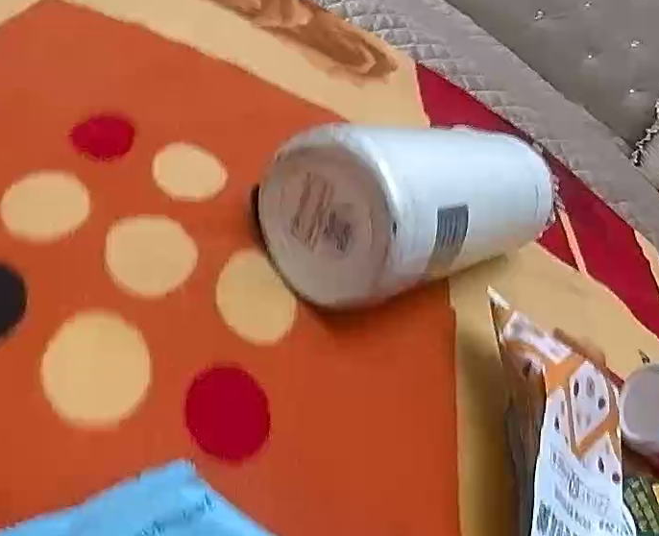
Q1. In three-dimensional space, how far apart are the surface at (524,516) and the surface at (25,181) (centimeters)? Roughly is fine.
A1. About 20 centimeters apart.

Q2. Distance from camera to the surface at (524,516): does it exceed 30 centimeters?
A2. No.

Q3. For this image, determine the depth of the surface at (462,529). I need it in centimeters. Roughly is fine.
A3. The depth is 19 centimeters.

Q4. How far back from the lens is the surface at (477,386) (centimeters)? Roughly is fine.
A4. Maybe 24 centimeters.

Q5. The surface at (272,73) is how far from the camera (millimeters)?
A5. Looks like 340 millimeters.

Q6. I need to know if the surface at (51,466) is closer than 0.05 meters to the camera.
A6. No.

